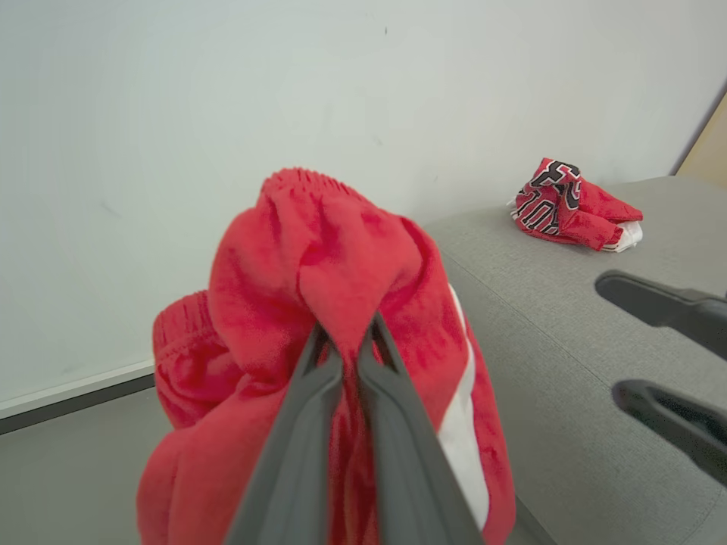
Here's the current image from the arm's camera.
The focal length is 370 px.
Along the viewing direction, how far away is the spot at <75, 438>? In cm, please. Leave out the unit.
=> 58.1
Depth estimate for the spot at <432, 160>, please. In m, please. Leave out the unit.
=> 0.762
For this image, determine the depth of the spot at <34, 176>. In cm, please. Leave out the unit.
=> 41.6
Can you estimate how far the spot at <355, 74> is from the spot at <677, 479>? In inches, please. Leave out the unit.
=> 25.7
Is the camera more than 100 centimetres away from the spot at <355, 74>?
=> no
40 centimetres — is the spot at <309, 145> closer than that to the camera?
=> no
